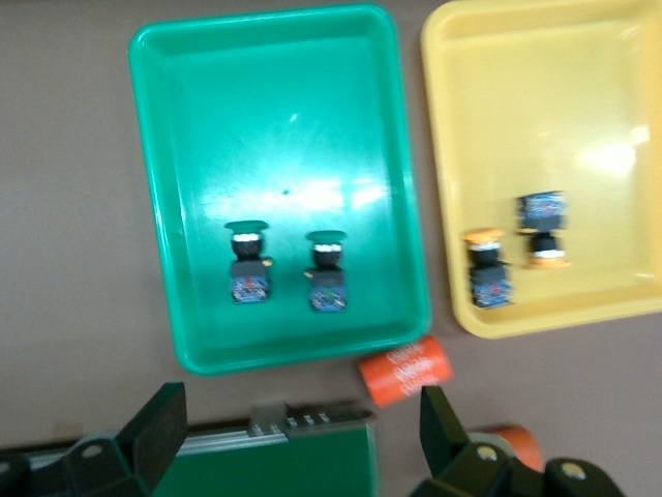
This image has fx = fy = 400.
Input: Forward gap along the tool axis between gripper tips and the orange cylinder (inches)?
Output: 8.6 in
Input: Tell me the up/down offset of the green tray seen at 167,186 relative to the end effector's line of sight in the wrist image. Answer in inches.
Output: 3.7 in up
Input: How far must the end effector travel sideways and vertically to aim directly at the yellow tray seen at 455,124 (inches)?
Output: 5.5 in right and 6.3 in up
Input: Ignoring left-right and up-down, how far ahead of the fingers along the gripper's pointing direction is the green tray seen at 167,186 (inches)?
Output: 9.2 in
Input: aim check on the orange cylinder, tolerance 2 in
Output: No
